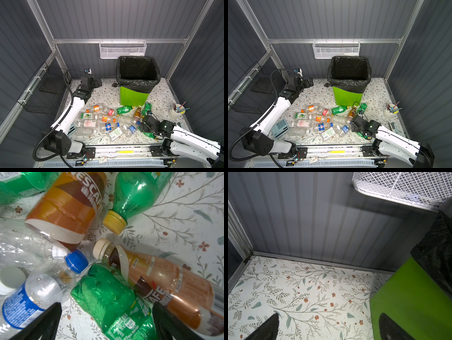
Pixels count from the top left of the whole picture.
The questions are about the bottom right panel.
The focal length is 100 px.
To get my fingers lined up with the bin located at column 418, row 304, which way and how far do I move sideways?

About 0.199 m to the right.

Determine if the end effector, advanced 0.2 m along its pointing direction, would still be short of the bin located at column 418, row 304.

No.

